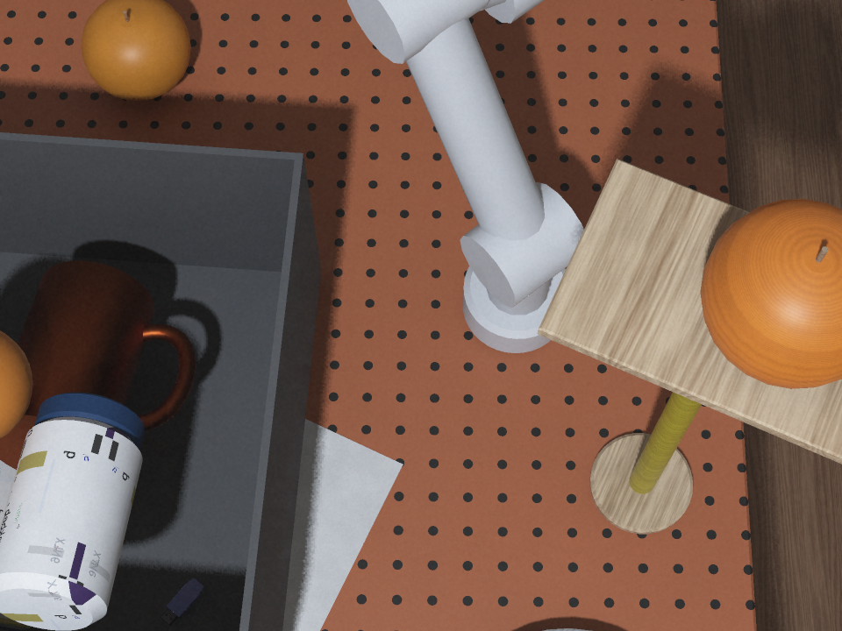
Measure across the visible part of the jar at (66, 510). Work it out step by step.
Real size ≈ 6.1 cm
Opposite edges: (8, 497), (126, 525)
Apparent size = √((126 - 8)² + (525 - 497)²) = 121 px
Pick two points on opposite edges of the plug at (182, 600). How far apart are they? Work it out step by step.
Real size ≈ 3.0 cm
Opposite edges: (165, 620), (198, 583)
Apparent size = √((198 - 165)² + (620 - 583)²) = 50 px
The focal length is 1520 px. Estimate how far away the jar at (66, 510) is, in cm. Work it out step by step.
Distance = focal length × real size / apparent size = 1520 × 6.1 / 121 = 76.6 cm
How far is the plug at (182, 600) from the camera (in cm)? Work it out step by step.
Distance = focal length × real size / apparent size = 1520 × 3.0 / 50 = 91.2 cm
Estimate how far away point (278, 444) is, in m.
0.831
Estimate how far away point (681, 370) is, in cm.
66.0
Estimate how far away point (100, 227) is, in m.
0.960
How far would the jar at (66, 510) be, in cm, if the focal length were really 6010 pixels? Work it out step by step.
Distance = focal length × real size / apparent size = 6010 × 6.1 / 121 = 303.0 cm
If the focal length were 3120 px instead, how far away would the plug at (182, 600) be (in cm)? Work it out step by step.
Distance = focal length × real size / apparent size = 3120 × 3.0 / 50 = 187.2 cm
